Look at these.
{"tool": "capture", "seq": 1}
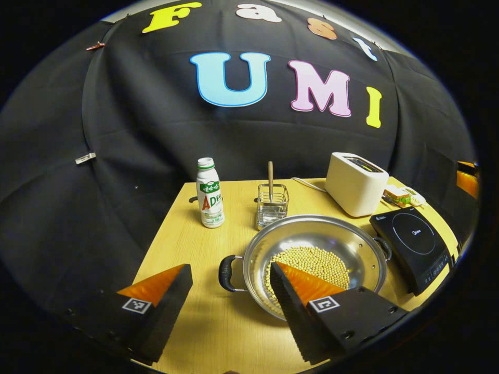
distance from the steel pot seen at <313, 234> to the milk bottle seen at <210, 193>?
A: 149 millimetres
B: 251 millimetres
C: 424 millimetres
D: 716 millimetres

B

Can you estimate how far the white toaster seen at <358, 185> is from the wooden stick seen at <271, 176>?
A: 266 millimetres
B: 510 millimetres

A

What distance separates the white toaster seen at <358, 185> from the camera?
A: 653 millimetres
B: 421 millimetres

B

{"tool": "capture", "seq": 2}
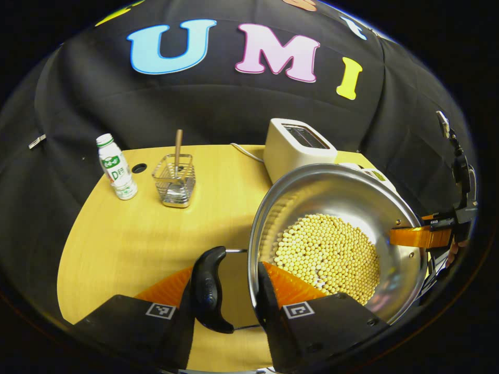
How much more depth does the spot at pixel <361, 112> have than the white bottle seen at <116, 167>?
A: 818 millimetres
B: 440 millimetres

B

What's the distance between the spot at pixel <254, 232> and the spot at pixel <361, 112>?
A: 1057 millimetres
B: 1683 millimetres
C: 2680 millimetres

A

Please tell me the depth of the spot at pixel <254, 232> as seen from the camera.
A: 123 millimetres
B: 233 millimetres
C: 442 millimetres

A

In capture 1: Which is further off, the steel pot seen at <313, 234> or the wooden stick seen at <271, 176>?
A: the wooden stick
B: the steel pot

A

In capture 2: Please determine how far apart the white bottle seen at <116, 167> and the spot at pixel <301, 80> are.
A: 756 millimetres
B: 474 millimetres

A

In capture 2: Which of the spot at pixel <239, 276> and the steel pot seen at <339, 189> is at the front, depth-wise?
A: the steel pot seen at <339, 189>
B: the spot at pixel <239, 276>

A

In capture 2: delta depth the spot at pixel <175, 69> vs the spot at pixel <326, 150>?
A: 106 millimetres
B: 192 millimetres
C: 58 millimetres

C

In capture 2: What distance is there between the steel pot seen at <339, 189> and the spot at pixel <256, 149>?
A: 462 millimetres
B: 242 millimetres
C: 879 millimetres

A

